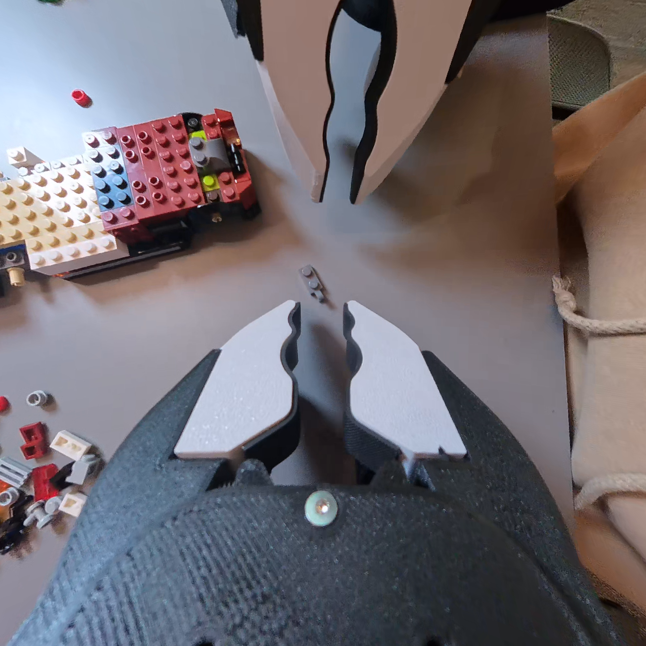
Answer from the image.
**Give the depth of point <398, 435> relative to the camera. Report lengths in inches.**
It's about 2.6 inches away.

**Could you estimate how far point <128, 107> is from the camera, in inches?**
Close to 6.4 inches.

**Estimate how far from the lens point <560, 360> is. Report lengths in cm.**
The depth is 15.8 centimetres.

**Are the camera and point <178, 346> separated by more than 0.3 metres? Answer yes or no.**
no

